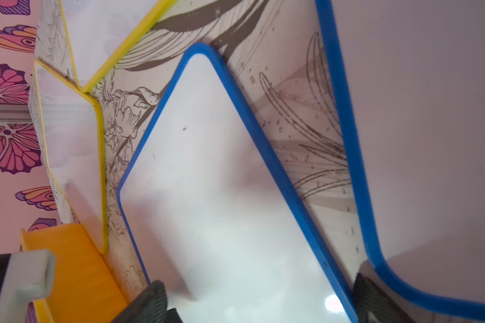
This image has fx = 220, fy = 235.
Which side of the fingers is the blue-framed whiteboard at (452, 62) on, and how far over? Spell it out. right: two inches
